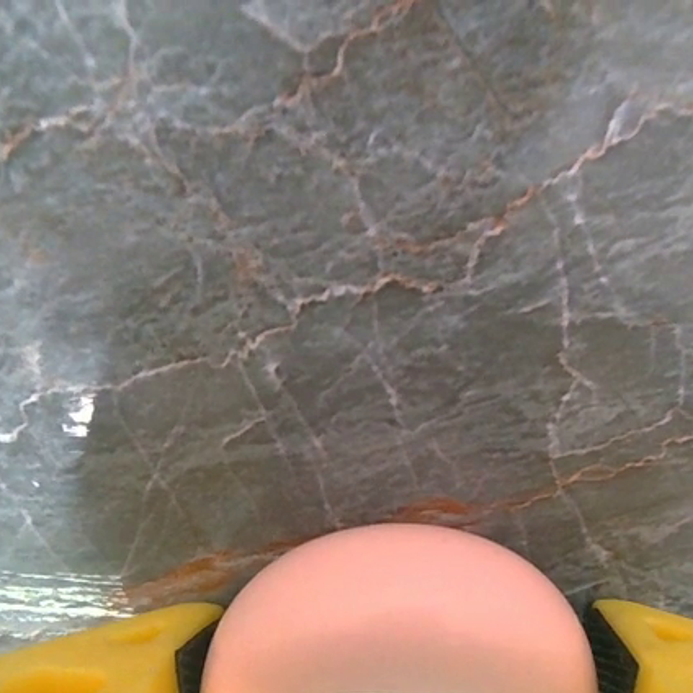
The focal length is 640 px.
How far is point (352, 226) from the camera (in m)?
0.07
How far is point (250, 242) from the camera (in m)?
0.07
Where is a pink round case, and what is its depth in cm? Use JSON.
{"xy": [396, 613], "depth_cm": 7.3}
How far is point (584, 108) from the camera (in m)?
0.06
